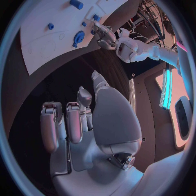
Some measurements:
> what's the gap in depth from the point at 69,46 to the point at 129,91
approx. 177.3cm
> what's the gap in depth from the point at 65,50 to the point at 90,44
approx. 19.4cm
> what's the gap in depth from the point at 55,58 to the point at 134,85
approx. 190.2cm
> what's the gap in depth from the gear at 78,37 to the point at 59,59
approx. 4.2cm
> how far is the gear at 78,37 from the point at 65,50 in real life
approx. 8.1cm
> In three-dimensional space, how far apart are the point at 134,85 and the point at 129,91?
approx. 44.0cm
